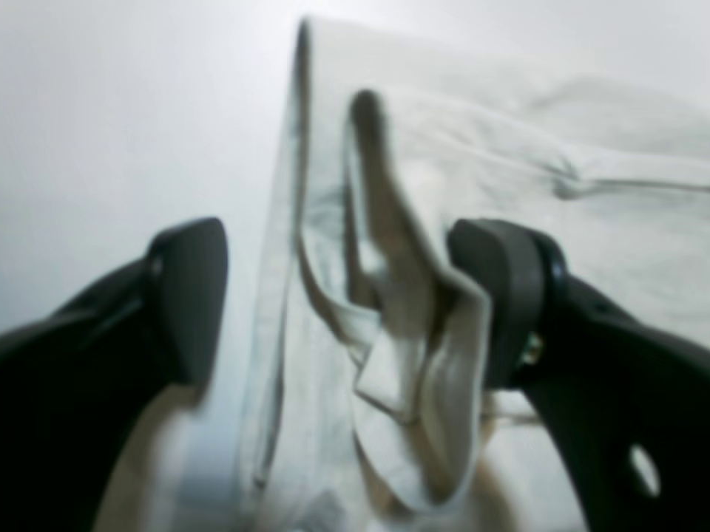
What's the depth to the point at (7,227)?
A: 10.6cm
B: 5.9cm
A
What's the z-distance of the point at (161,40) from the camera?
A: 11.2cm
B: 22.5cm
A
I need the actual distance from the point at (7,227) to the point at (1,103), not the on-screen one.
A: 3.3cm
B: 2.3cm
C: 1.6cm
A
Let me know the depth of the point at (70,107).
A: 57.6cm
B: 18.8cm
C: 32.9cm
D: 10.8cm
D
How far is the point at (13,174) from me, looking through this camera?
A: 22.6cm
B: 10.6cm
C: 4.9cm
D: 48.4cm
B
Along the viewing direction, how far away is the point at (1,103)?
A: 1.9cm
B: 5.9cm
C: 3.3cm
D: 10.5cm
D
